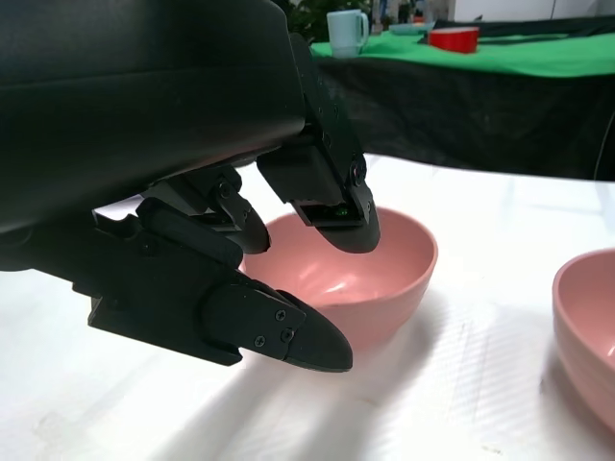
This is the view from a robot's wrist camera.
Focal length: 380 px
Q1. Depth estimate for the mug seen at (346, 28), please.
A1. 78.8 cm.

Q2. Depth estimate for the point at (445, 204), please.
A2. 40.3 cm.

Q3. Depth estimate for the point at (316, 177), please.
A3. 11.8 cm.

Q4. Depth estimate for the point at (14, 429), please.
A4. 20.3 cm.

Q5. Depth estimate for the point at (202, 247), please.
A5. 9.7 cm.

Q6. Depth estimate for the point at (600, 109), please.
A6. 62.2 cm.

